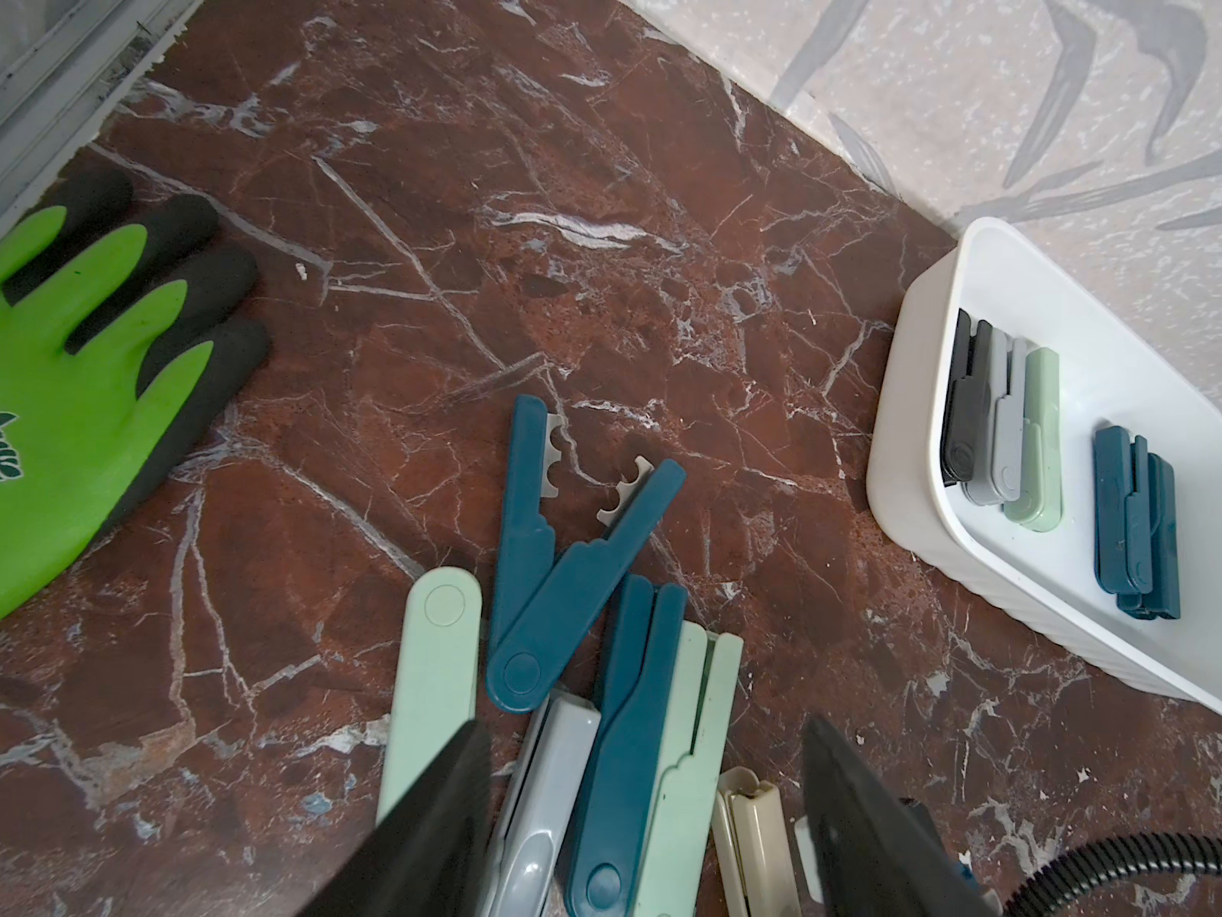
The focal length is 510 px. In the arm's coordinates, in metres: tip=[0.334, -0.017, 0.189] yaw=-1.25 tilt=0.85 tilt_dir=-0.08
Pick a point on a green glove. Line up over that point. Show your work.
Green glove: pixel (75, 383)
Going straight down, the gripper lands at: (511, 674)
Error right in the picture ≈ -0.171 m
Error up in the picture ≈ 0.104 m
Picture right, in the arm's axes = (cos(yaw), sin(yaw)) = (cos(-1.25), sin(-1.25)) = (0.315, -0.949)
Picture up, in the arm's axes = (-sin(yaw), cos(yaw)) = (0.949, 0.315)
Move = error right × picture right + error up × picture up = -0.171 × (0.315, -0.949) + 0.104 × (0.949, 0.315) = (0.045, 0.195) m
Goal = tip + move = (0.334, -0.017) + (0.045, 0.195) = (0.379, 0.178) m
Length of the move = √(0.045² + 0.195²) = 0.200 m
Lined up already (within 0.02 m)? 0.200 ≥ 0.02, so no
